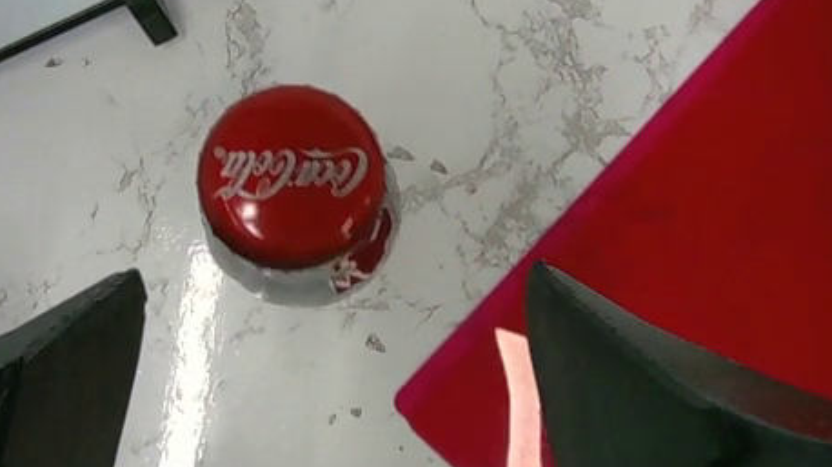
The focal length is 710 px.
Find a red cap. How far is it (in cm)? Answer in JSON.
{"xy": [289, 160], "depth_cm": 9.7}
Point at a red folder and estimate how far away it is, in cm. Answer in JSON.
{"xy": [747, 224], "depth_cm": 34.7}
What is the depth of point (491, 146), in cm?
34.8
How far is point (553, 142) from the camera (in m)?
0.349
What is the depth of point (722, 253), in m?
0.346
